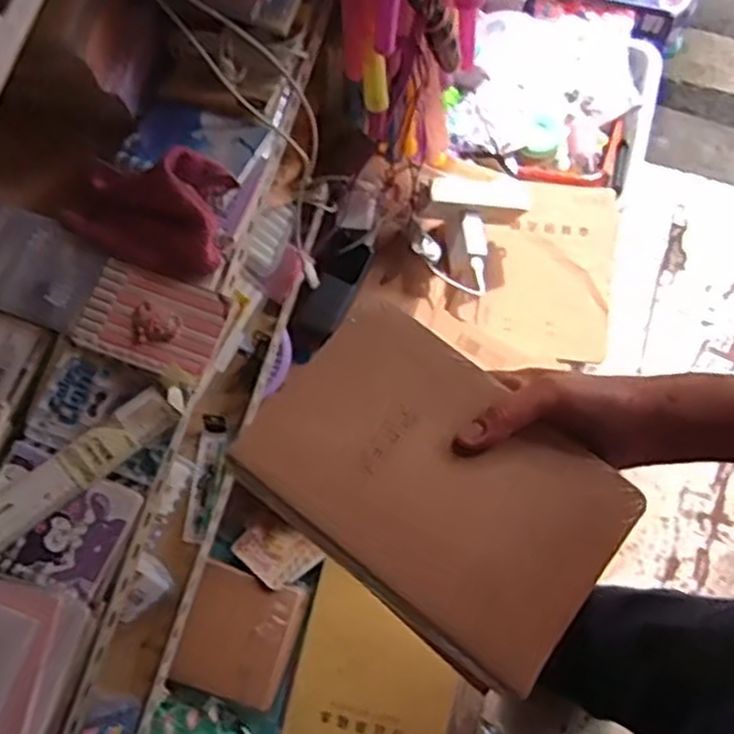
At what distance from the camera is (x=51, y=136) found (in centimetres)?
66.0

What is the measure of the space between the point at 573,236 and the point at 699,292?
0.52 m

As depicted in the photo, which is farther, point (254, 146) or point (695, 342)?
point (695, 342)

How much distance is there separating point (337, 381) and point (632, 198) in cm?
123.4

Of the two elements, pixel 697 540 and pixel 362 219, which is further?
pixel 697 540

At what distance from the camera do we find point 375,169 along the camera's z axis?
3.401 ft

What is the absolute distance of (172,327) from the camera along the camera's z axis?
1.943 feet

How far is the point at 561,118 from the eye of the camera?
1.23 meters

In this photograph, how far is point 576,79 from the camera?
1.27m

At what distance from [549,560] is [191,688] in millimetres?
641

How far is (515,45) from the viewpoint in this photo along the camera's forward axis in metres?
1.28

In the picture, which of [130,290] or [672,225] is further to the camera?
[672,225]

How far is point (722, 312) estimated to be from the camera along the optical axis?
57.99 inches

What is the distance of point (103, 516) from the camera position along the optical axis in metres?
0.55

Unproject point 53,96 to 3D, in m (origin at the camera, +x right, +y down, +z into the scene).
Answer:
(-0.262, -0.226, 0.643)

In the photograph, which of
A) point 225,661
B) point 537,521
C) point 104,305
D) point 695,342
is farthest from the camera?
point 695,342

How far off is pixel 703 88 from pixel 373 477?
1749 mm

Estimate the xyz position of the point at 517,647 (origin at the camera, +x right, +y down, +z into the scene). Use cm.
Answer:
(8.1, 15.0, 41.5)

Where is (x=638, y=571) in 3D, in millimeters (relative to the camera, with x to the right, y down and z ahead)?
(467, 352, 1332)

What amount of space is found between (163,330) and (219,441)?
314mm

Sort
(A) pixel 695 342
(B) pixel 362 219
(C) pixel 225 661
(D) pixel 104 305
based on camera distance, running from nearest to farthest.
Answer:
1. (D) pixel 104 305
2. (C) pixel 225 661
3. (B) pixel 362 219
4. (A) pixel 695 342

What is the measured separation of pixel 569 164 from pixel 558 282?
0.24 metres

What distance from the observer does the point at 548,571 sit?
0.43 m
